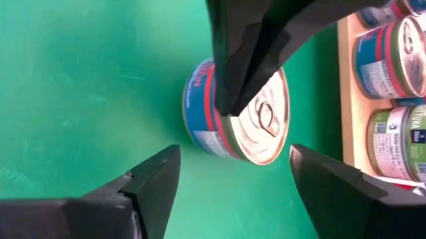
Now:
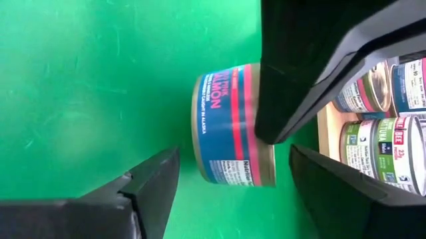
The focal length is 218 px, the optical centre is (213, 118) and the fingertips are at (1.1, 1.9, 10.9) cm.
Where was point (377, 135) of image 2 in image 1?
[409, 122]
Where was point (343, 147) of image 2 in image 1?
[370, 135]
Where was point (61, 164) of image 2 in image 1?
[88, 146]
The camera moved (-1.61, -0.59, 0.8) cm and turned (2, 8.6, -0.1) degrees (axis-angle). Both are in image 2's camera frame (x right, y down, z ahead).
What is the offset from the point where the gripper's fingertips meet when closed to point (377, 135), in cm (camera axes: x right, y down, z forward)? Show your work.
Same point in image 1: (409, 122)
Lens distortion: small
With the camera's turn undone = (409, 122) rotated by (-2, -8.6, 0.1) degrees = (357, 129)
Disparity in x = 357 - 377 = -20 px
Pixels from centre = 357 - 213 = 144 px
Depth = (focal length * move right - pixels from centre * move ahead) / disparity = (218 * (-1.61) - 144 * 0.8) / (-20) = (-350.98 - 115.2) / (-20) = -466.18 / (-20) = 23.3 cm
Right of the camera ≈ 17.8 cm
Down from the camera ≈ 1.8 cm
From the fingertips = (right, down, depth) - fingertips = (17.8, 1.8, 23.3) - (1.1, 1.9, 10.9) = (16.7, -0.1, 12.4) cm
Between the fingers? no
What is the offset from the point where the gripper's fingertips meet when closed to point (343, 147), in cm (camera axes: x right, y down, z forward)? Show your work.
Same point in image 1: (370, 135)
Lens distortion: small, but the shift is too small to rely on once the turn is undone
Depth ≈ 25.3 cm
Right of the camera ≈ 15.3 cm
Down from the camera ≈ 3.4 cm
From the fingertips = (right, down, depth) - fingertips = (15.3, 3.4, 25.3) - (1.1, 1.9, 10.9) = (14.2, 1.5, 14.4) cm
Between the fingers? no
